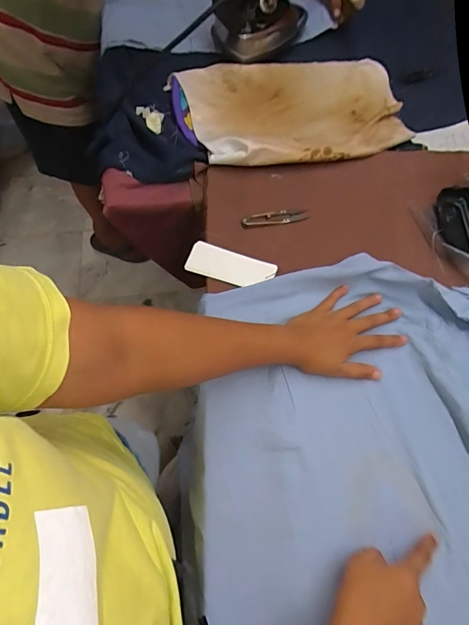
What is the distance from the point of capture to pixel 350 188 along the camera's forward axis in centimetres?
59.6

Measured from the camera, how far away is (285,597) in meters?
0.384

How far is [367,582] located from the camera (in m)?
0.345

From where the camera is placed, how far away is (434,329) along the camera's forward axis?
0.498 m

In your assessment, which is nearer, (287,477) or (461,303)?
(287,477)

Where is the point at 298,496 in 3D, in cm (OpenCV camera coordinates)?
(7.0, 20.0, 42.4)

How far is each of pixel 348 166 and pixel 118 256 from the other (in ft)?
3.869

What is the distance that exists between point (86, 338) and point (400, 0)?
93.8 cm

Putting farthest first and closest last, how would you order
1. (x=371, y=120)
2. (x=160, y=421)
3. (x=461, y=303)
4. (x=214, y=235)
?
(x=160, y=421) → (x=371, y=120) → (x=214, y=235) → (x=461, y=303)

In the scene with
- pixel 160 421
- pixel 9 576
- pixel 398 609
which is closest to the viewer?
pixel 9 576

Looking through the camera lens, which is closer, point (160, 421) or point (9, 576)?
point (9, 576)

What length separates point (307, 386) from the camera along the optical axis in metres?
0.479

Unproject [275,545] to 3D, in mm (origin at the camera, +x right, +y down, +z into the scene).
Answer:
(43, 242, 406)

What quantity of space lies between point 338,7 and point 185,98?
0.406 m

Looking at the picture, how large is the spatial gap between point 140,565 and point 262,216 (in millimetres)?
453

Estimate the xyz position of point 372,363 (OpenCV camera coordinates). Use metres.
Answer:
(0.172, 0.063, 0.486)

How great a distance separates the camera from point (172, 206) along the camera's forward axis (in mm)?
620

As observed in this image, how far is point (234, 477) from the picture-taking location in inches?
17.02

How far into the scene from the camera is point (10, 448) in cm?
17.6

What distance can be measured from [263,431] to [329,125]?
20.84 inches

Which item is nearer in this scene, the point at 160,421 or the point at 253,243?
the point at 253,243

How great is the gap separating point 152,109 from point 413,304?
1.754 ft

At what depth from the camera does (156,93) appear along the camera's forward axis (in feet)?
2.318
